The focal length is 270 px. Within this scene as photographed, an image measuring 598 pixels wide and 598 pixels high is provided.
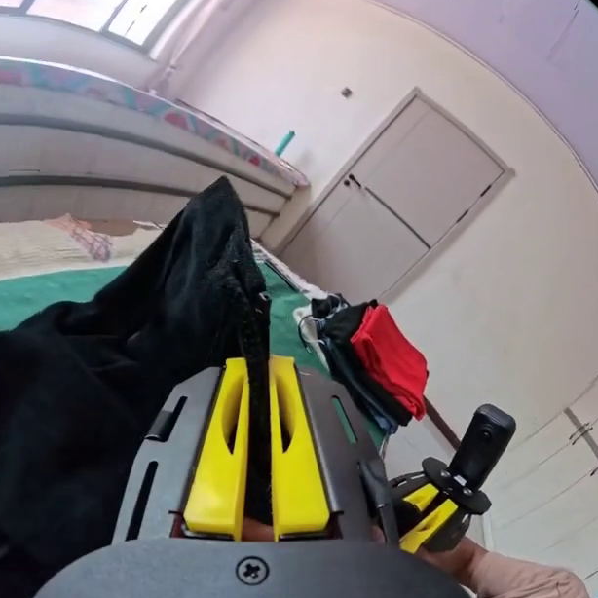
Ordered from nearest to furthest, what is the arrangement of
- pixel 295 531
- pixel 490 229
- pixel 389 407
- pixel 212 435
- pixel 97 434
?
1. pixel 295 531
2. pixel 212 435
3. pixel 97 434
4. pixel 389 407
5. pixel 490 229

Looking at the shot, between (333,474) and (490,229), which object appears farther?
(490,229)

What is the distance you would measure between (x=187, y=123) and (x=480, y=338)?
2.744 meters

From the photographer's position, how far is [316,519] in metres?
0.053

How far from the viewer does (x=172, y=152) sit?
123.7 centimetres

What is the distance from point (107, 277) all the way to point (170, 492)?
539 mm

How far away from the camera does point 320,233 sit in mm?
2688

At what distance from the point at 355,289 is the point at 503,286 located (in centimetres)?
140.0

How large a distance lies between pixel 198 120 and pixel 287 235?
5.382ft

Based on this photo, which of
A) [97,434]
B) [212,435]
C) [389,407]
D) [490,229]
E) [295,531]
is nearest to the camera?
[295,531]

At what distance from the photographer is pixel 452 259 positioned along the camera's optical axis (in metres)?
2.311

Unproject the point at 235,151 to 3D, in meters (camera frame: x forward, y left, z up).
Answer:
(1.614, 0.368, 0.952)

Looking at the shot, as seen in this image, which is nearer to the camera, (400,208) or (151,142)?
(151,142)

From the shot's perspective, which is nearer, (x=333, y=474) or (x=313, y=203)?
(x=333, y=474)

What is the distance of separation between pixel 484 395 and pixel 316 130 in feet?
9.936

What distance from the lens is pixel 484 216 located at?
7.054 ft

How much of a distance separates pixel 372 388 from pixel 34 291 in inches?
32.10

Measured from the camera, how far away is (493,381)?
223.8cm

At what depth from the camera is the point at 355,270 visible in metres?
2.635

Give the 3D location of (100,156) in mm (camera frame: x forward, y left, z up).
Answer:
(913, 799, 665)

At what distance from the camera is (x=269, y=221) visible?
2.751 metres

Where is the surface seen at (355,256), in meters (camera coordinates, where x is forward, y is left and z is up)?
(2.619, -0.532, 0.411)

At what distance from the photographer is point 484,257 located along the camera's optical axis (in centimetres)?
220.1
